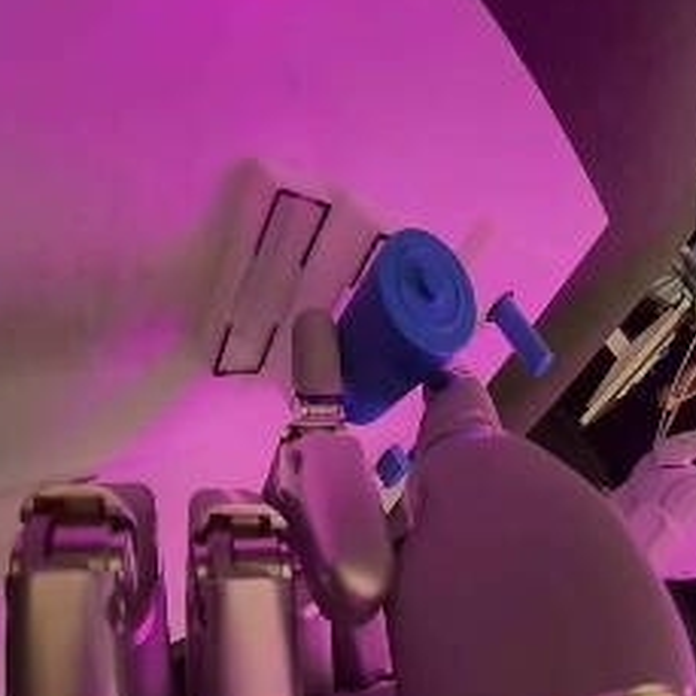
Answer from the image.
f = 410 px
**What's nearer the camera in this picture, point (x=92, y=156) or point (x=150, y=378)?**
point (x=92, y=156)

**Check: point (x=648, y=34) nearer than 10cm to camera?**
No.

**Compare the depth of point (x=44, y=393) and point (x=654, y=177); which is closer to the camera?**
point (x=44, y=393)

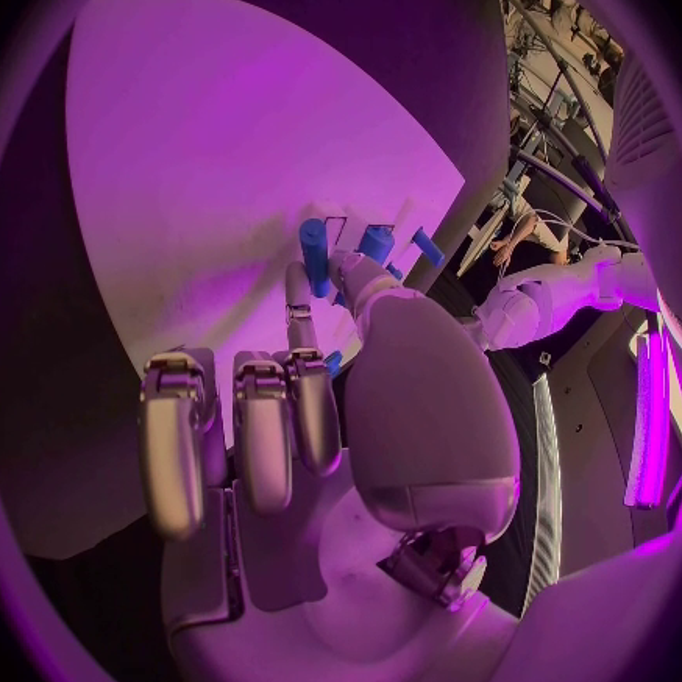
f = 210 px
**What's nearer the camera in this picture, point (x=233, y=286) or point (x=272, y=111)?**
point (x=272, y=111)

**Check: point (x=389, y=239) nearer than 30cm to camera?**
Yes.

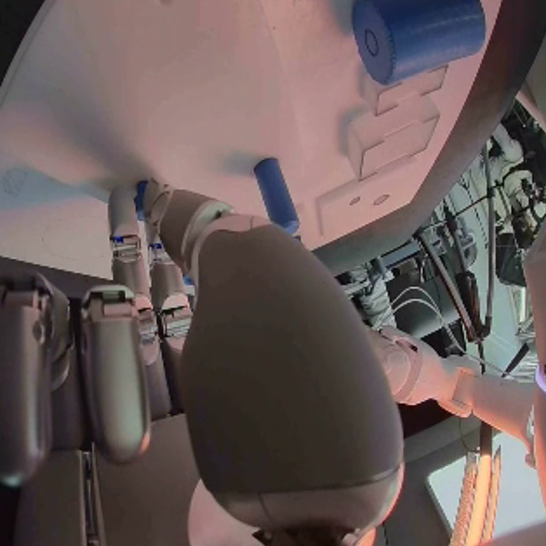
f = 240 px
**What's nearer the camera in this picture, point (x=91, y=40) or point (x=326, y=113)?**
point (x=91, y=40)

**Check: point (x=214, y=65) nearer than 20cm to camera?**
Yes.

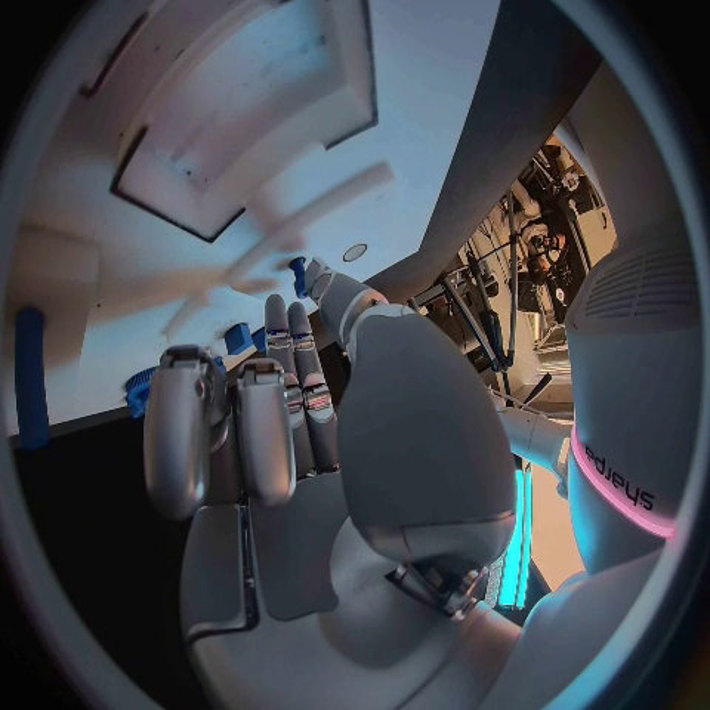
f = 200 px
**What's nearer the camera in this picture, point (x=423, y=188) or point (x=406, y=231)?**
point (x=423, y=188)

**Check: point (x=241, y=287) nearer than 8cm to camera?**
No.

